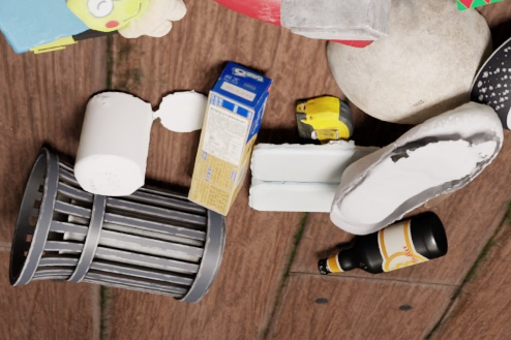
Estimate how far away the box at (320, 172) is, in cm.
115.8
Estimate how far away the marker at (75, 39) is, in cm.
98.5
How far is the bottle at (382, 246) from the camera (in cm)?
129.5
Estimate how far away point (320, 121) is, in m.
1.075
